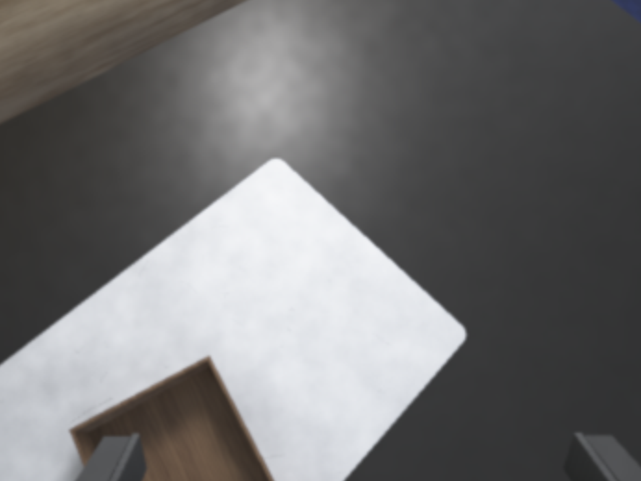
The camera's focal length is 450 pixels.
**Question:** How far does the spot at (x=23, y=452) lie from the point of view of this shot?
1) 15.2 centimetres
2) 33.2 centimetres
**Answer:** 2

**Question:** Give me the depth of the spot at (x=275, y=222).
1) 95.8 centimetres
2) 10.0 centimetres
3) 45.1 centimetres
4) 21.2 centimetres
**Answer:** 3

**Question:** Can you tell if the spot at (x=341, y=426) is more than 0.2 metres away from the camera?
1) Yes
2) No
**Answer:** 1

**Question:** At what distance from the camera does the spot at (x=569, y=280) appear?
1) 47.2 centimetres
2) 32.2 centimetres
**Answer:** 1

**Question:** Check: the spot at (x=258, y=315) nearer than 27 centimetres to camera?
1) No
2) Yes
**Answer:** 1

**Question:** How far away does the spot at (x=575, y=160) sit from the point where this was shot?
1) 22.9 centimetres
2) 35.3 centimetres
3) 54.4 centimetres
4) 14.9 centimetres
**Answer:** 3

